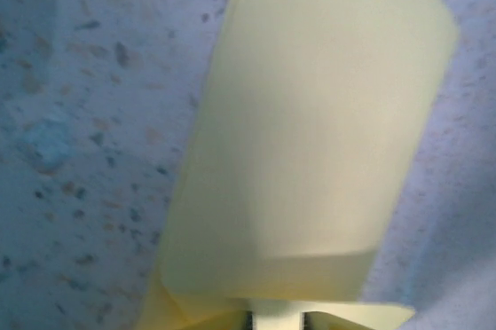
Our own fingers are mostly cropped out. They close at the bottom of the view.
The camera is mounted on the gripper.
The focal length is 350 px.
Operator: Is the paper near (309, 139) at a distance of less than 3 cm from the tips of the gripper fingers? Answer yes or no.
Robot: No.
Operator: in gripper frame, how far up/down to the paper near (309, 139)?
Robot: 4.4 cm up.
